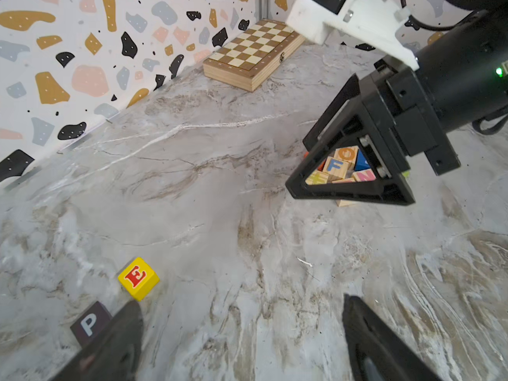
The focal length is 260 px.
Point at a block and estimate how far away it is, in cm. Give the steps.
Pixel: (139, 277)
Opposite edges: (127, 266), (150, 290)
Size in pixels = √((150 − 127)² + (290 − 266)²) = 33 px
Real size ≈ 3.4 cm
Depth = focal length × real size ÷ size in pixels = 260 × 3.4 ÷ 33 = 26.8 cm
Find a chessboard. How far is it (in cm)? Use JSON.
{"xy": [253, 54], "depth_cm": 54.1}
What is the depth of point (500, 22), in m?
0.150
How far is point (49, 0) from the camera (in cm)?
36.9
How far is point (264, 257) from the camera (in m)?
0.298
